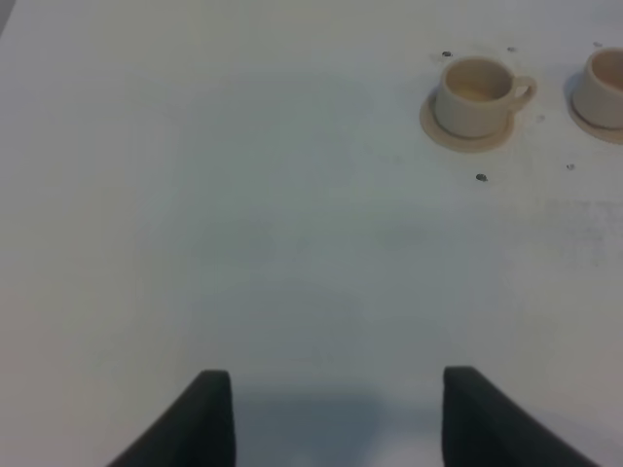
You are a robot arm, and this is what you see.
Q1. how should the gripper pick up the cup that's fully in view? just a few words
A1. grip gently, keep it upright

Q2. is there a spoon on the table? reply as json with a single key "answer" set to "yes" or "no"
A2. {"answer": "no"}

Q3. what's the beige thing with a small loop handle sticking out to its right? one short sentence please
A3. it's a small cup sitting on a matching saucer.

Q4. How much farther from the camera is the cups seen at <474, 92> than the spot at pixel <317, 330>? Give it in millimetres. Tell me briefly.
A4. Roughly 83 mm.

